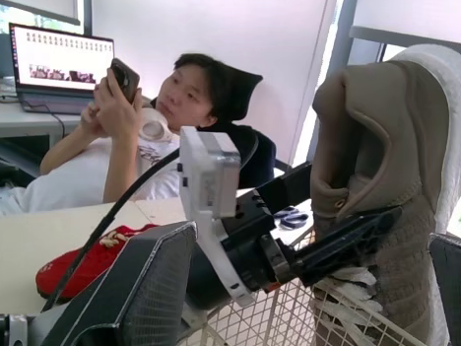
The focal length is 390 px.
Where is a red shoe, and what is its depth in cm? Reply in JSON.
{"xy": [46, 281], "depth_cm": 47.7}
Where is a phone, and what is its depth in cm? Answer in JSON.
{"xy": [127, 78], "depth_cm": 83.5}
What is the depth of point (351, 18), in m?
1.06
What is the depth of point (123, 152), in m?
0.86
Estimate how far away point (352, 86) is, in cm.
20.4
